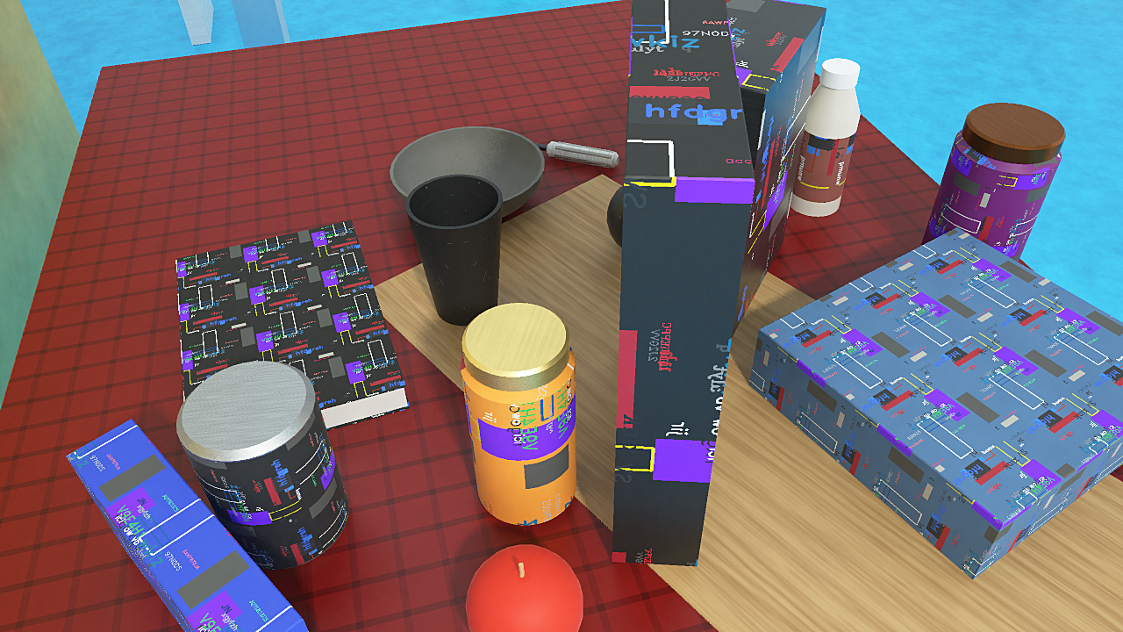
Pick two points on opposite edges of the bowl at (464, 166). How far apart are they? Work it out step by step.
Real size ≈ 13.6 cm
Opposite edges: (396, 156), (541, 179)
Size in the image = √((541 − 396)² + (179 − 156)²) = 147 px
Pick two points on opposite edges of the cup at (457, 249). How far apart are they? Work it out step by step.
Real size ≈ 6.1 cm
Opposite edges: (421, 260), (500, 236)
Size in the image = √((500 − 421)² + (260 − 236)²) = 83 px
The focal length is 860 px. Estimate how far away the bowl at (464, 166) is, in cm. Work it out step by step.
Depth = focal length × real size ÷ size in the image = 860 × 13.6 ÷ 147 = 79.6 cm
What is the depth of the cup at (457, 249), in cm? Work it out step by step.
Depth = focal length × real size ÷ size in the image = 860 × 6.1 ÷ 83 = 63.2 cm
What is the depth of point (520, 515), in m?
0.52
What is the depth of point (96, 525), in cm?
54.5
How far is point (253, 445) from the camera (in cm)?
44.8
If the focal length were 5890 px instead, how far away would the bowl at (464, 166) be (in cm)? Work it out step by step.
Depth = focal length × real size ÷ size in the image = 5890 × 13.6 ÷ 147 = 544.9 cm
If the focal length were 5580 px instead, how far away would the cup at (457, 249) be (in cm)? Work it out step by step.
Depth = focal length × real size ÷ size in the image = 5580 × 6.1 ÷ 83 = 410.1 cm
